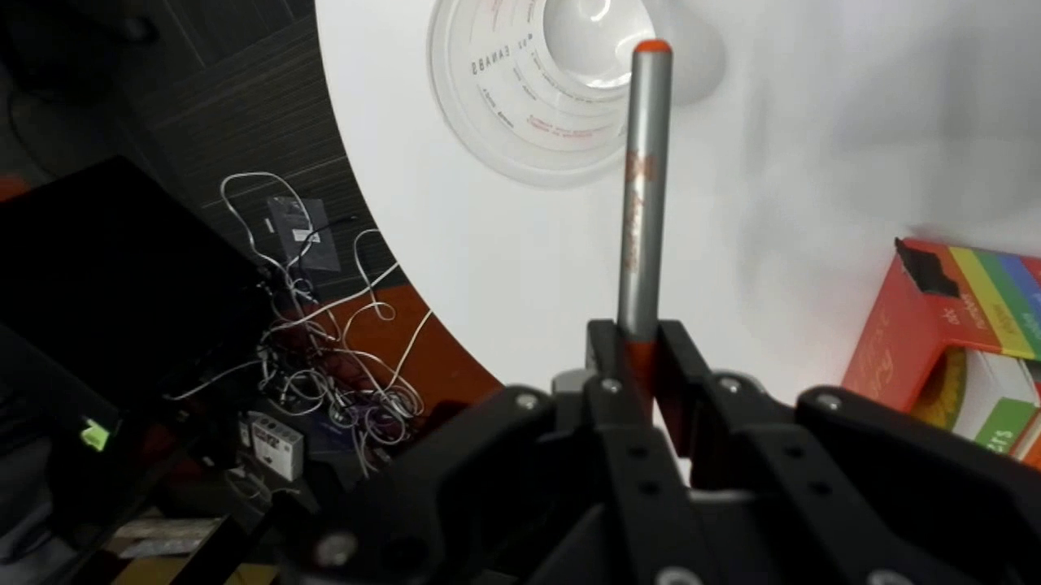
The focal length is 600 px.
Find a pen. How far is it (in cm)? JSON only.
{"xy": [646, 194], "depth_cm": 15.6}
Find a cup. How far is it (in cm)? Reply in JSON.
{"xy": [505, 105], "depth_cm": 27.7}
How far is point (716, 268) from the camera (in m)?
0.360
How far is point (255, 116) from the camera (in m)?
1.407
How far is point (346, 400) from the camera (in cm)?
194.9
